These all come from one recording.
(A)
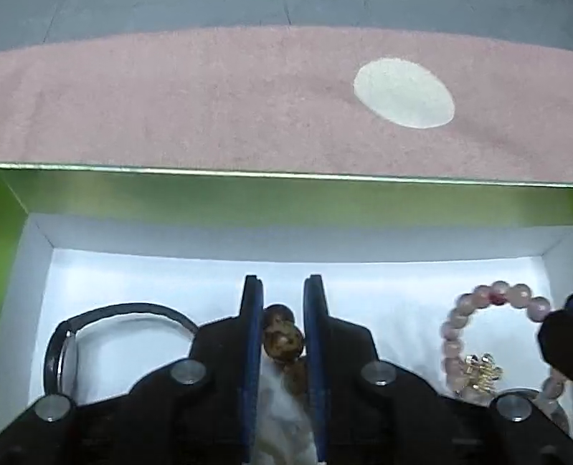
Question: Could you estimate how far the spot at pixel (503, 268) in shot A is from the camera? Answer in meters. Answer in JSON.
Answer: {"value_m": 0.224}

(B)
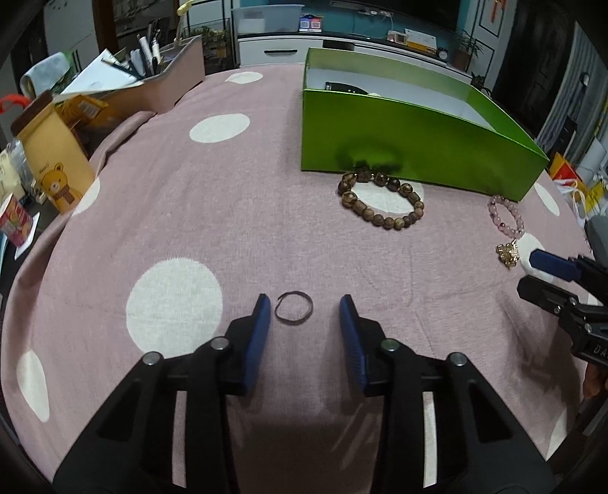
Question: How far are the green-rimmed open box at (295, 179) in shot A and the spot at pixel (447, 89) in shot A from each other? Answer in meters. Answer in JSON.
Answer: {"value_m": 0.195}

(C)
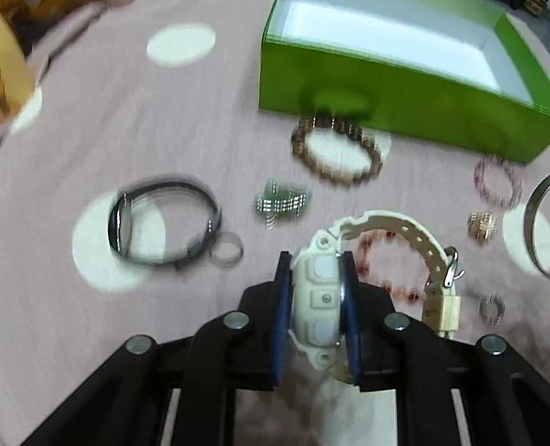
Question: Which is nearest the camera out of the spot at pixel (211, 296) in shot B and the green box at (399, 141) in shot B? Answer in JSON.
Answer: {"value": "spot at pixel (211, 296) in shot B"}

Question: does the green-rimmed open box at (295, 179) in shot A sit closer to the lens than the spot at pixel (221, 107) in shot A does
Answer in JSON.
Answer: {"value": true}

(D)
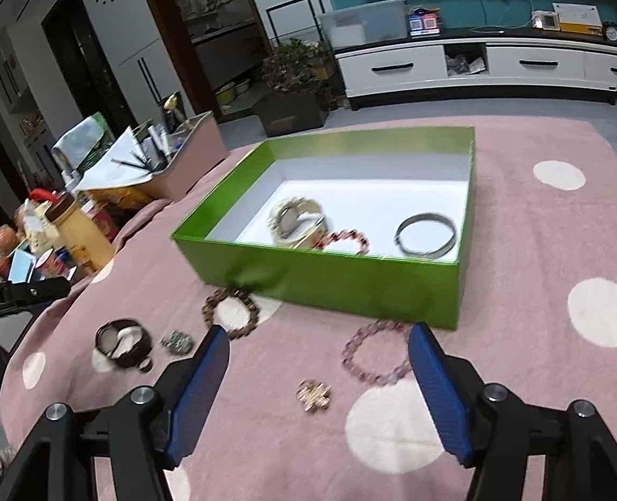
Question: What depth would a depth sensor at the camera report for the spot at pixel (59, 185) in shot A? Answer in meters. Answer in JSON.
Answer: {"value_m": 0.151}

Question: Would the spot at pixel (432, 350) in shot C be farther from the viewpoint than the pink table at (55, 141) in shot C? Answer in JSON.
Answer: {"value": false}

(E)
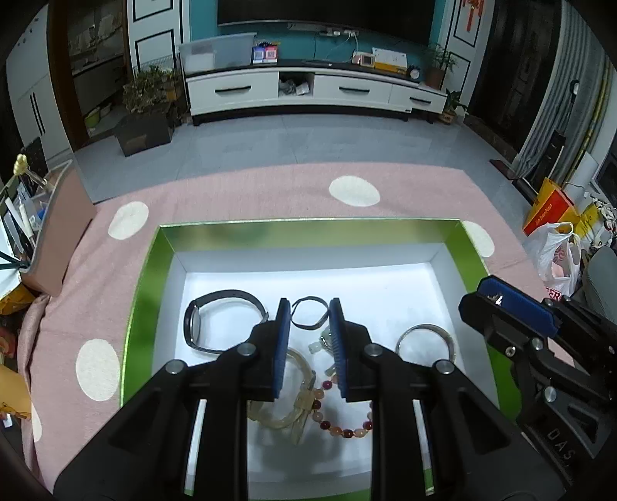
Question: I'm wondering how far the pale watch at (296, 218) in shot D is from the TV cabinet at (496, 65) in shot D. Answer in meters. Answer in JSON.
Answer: {"value_m": 1.670}

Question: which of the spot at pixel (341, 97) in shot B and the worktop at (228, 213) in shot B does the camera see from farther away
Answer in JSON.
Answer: {"value": "worktop at (228, 213) in shot B"}

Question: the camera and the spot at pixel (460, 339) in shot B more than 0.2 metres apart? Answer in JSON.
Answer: {"value": false}

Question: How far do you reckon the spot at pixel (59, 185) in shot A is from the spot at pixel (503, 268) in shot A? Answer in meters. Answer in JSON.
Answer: {"value_m": 0.222}

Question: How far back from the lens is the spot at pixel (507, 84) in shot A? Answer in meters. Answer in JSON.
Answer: {"value_m": 0.301}

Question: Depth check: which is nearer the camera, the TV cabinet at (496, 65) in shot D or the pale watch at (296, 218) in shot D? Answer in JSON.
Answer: {"value": "pale watch"}

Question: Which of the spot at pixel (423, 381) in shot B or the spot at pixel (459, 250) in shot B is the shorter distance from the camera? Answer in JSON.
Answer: {"value": "spot at pixel (423, 381) in shot B"}

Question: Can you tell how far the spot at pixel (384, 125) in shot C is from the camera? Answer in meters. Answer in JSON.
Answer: {"value_m": 0.236}

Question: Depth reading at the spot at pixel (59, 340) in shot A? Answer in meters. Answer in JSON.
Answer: {"value_m": 0.153}

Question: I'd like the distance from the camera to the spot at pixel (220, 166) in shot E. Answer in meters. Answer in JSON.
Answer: {"value_m": 1.100}

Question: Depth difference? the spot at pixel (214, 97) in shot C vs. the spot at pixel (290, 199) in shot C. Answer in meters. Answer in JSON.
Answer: {"value_m": 0.043}

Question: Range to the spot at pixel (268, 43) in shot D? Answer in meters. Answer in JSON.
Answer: {"value_m": 1.937}

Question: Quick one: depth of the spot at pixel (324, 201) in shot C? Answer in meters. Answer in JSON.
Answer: {"value_m": 0.218}

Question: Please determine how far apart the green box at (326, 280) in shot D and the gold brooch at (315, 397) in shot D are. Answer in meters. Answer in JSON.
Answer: {"value_m": 0.088}

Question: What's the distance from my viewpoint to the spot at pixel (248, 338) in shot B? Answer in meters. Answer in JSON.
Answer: {"value_m": 0.084}

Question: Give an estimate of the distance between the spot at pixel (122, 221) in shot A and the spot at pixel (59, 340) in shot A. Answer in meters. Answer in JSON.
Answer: {"value_m": 0.056}

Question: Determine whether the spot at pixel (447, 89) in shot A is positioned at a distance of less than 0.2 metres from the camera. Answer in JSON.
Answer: {"value": false}

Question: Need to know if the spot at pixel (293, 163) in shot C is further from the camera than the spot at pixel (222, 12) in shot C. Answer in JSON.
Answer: {"value": false}

